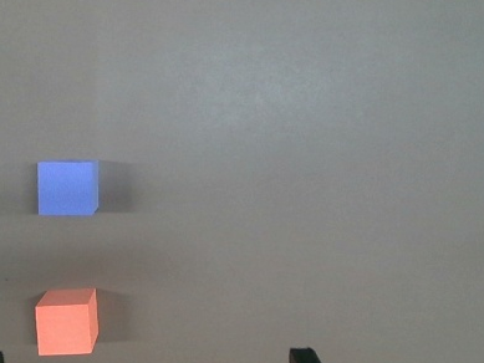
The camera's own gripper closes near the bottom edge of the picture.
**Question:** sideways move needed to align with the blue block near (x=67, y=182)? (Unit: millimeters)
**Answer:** left 109 mm

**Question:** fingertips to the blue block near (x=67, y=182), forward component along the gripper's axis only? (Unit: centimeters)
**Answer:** around 37.3 cm

